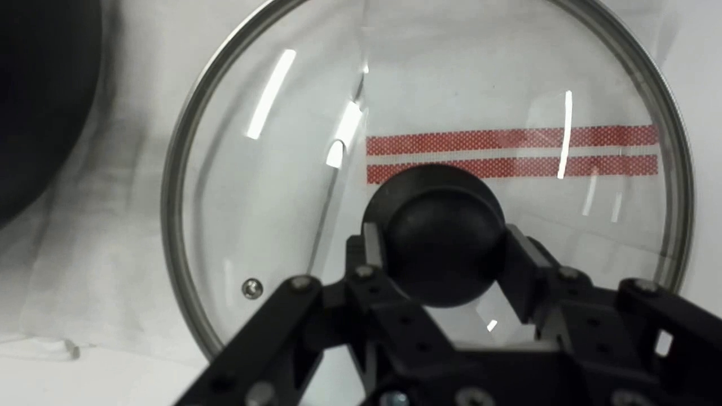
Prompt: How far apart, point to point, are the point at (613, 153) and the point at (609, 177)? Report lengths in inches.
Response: About 0.5in apart.

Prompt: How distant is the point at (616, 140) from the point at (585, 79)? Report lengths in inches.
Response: The distance is about 1.4in.

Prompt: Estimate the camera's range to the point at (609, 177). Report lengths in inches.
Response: That's 8.6in.

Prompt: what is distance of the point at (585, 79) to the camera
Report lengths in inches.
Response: The camera is 8.5in from the point at (585, 79).

